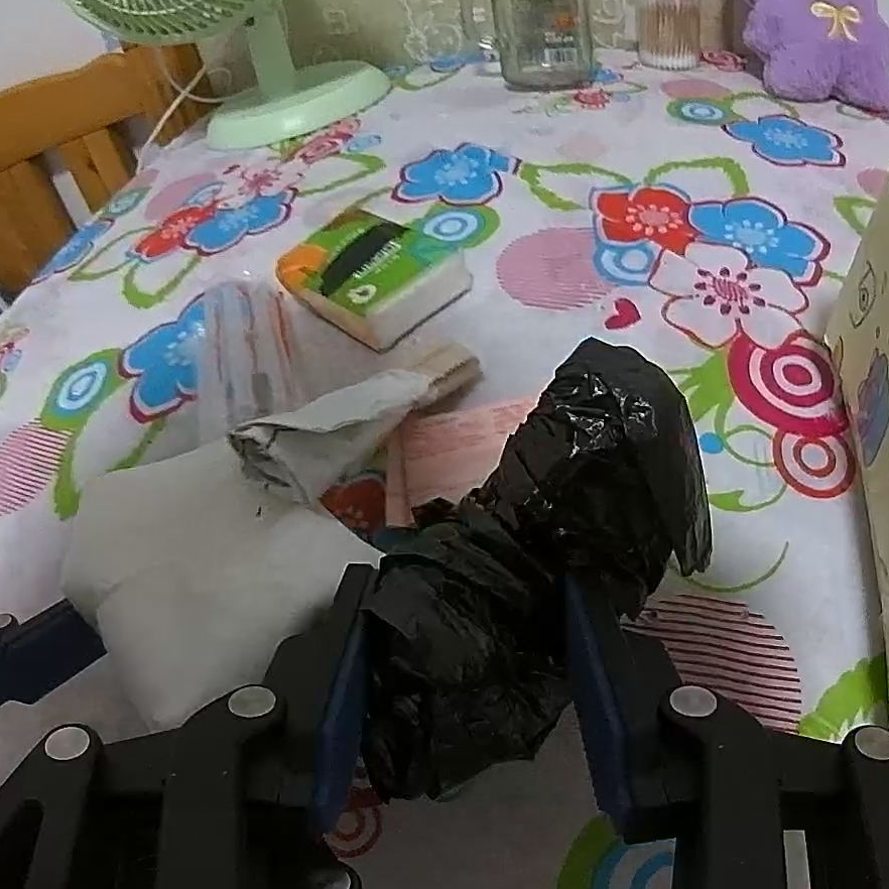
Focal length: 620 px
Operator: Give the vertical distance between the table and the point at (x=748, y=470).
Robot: Its height is 0.000 m.
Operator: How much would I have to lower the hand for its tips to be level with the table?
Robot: The tips are 0.037 m up.
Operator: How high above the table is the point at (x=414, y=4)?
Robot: Its height is 0.062 m.
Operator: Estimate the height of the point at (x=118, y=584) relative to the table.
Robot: Its height is 0.049 m.
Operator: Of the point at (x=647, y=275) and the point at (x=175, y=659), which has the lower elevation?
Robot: It's the point at (x=647, y=275).
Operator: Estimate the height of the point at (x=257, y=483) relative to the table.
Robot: Its height is 0.035 m.
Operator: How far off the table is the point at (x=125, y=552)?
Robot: Its height is 0.049 m.
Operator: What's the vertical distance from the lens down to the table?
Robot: It's 0.157 m up.
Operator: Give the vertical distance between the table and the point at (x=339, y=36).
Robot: Its height is 0.043 m.
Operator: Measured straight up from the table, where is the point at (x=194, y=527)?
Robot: Its height is 0.042 m.
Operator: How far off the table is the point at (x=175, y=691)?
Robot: It's 0.042 m up.
